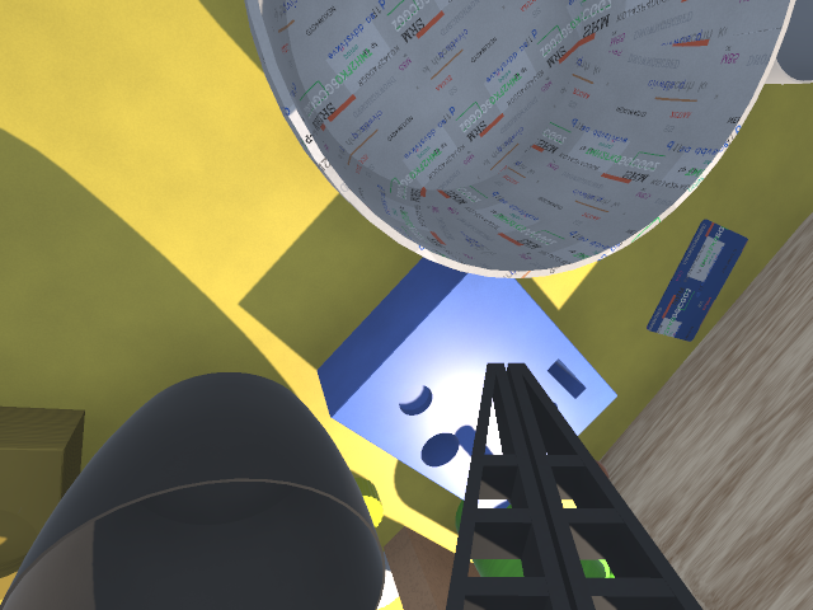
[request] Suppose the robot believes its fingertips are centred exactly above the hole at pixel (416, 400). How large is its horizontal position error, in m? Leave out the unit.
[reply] 0.074
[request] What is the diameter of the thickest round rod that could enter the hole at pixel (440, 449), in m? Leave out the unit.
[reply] 0.023
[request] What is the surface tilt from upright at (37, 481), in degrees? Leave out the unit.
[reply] 90
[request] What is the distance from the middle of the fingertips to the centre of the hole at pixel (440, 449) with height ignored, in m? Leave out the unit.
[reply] 0.112
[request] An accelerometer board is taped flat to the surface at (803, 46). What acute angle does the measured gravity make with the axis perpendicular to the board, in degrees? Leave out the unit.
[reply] 82
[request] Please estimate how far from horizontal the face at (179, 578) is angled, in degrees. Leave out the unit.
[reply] 78
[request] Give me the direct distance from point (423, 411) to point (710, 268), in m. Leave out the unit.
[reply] 0.248
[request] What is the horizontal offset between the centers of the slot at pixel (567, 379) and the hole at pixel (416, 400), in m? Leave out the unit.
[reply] 0.093
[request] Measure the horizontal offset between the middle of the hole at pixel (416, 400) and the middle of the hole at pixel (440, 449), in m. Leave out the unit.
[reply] 0.039
